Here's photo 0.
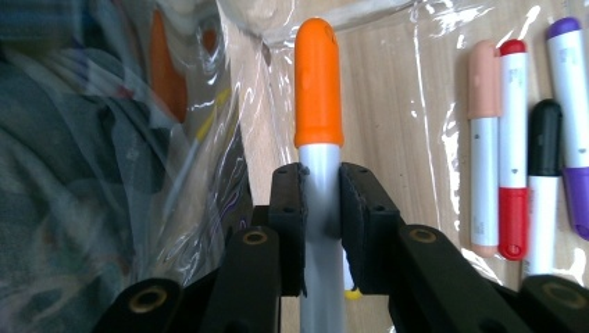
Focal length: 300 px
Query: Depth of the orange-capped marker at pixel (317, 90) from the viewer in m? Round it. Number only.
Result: 0.11
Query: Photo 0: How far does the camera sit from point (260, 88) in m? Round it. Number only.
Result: 0.21
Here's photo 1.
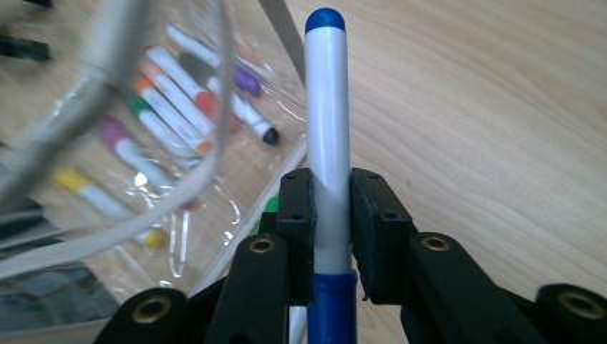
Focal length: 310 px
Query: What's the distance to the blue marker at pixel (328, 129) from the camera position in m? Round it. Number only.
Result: 0.11
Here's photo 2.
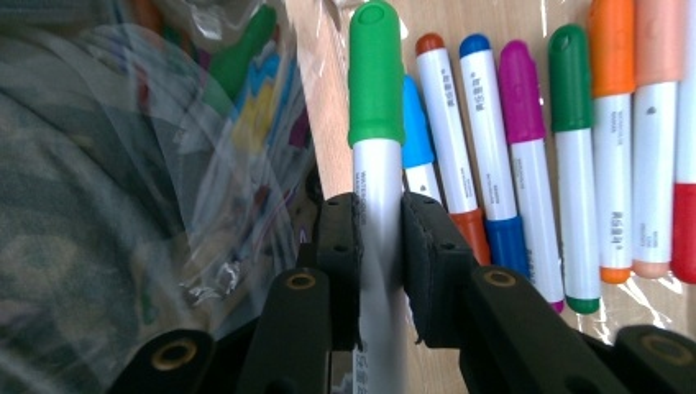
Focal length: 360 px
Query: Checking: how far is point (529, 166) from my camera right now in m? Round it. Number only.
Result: 0.17
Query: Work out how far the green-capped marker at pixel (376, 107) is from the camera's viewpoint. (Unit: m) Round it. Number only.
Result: 0.11
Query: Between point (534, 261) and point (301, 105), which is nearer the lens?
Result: point (534, 261)
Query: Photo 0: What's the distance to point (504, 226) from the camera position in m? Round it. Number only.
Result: 0.19
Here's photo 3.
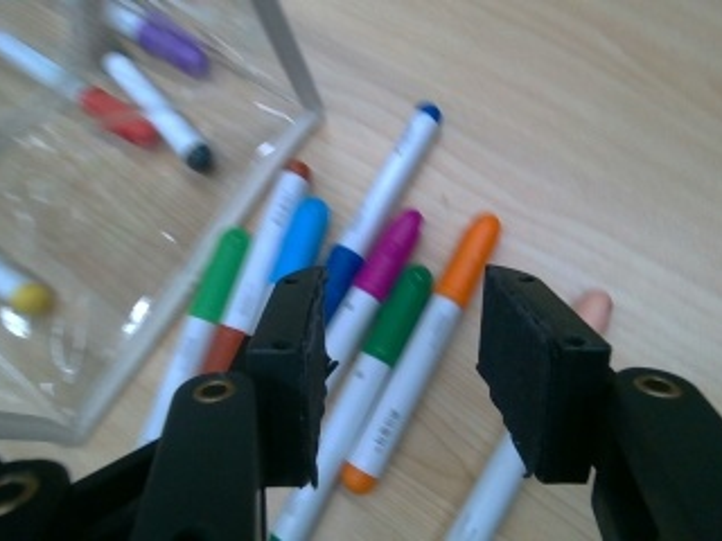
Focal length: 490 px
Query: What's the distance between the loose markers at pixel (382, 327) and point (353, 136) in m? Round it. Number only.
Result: 0.11
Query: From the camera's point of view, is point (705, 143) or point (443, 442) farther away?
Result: point (705, 143)
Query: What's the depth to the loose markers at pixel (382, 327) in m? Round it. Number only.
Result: 0.21
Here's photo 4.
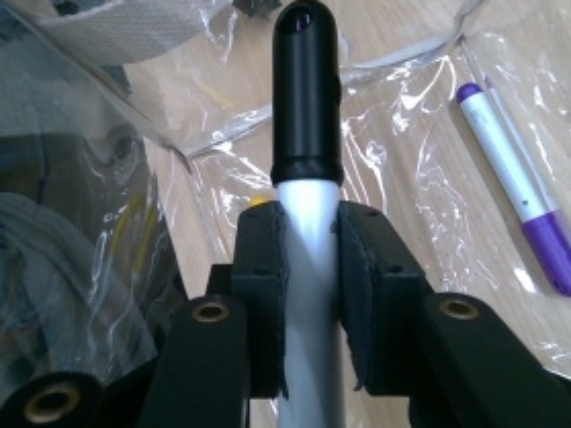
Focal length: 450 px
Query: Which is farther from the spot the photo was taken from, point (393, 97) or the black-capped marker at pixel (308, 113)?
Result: point (393, 97)
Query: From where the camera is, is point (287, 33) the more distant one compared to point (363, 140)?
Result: No.
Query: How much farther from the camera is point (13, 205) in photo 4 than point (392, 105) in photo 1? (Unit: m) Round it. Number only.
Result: 0.08
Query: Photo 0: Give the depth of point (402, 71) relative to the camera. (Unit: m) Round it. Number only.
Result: 0.20
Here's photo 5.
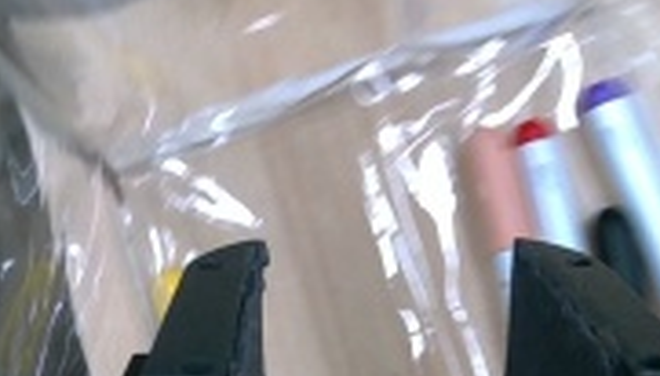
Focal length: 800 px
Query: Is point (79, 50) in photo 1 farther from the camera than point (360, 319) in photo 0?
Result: Yes.
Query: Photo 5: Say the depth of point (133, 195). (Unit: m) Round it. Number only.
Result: 0.30
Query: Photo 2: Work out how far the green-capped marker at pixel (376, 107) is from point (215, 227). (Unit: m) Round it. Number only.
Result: 0.17
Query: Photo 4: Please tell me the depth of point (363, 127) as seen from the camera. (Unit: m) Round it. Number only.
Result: 0.28
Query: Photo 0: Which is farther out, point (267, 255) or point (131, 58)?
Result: point (131, 58)
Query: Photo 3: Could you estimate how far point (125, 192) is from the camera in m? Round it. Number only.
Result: 0.26
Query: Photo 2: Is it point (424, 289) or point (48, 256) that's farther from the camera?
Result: point (48, 256)
